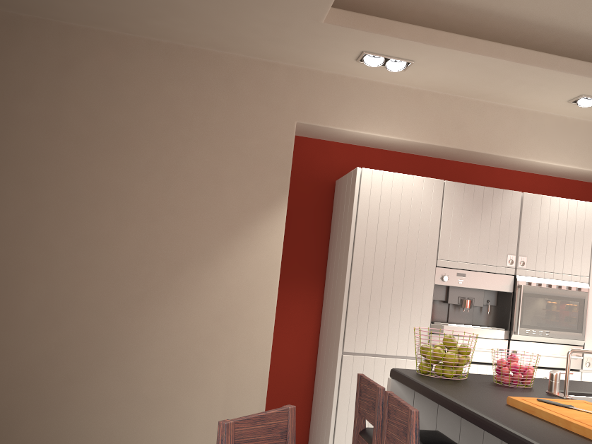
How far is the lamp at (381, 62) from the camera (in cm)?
430.4
